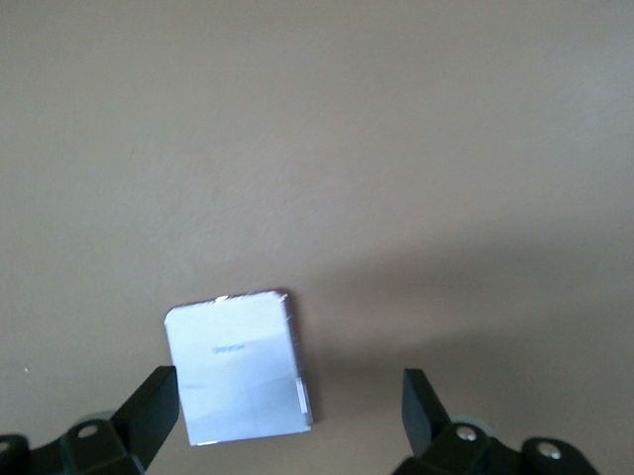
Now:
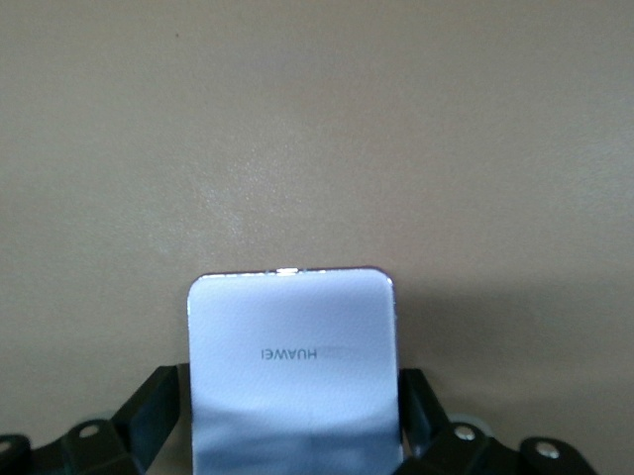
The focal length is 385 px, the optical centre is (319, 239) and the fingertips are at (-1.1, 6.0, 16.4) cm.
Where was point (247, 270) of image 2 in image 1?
[198, 301]
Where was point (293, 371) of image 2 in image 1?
[232, 358]
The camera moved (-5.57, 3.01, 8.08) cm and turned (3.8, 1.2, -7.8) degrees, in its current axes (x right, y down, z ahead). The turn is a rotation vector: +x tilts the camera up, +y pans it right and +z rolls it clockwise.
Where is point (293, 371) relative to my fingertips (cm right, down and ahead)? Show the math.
Same point in image 1: (232, 358)
Lens distortion: small
Corrected for the turn = (232, 358) rotated by (-3.8, -1.2, 7.8) degrees = (204, 373)
Parallax in x = 204 - 293 = -89 px
Pixels from centre = 204 - 319 = -115 px
Depth = (focal length · move right - pixels from centre · move ahead) / parallax = (385 · (-5.57) - (-115) · 8.08) / (-89) = (-2144.45 - (-929.2)) / (-89) = -1215.25 / (-89) = 13.7 cm
Right of the camera = (x - centre x) · depth / focal length = (293 - 319) · 13.7 / 385 = -0.9 cm
Down from the camera = (y - centre y) · depth / focal length = (371 - 239) · 13.7 / 385 = 4.7 cm
Offset = (right, down, depth) - fingertips = (-0.9, 4.7, 13.7) - (-1.1, 6.0, 16.4) = (0.2, -1.3, -2.7) cm
Between the fingers? maybe
